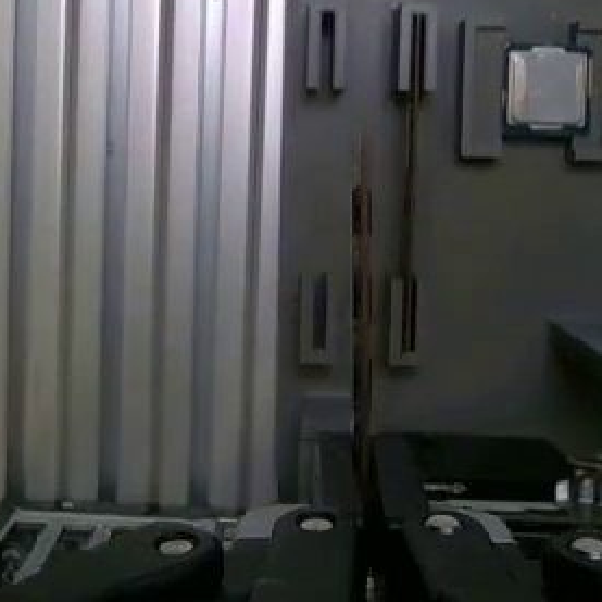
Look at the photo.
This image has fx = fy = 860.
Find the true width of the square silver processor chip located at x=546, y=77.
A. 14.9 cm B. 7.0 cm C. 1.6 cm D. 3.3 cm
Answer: D
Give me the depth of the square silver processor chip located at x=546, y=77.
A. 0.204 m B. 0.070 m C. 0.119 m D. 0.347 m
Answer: D
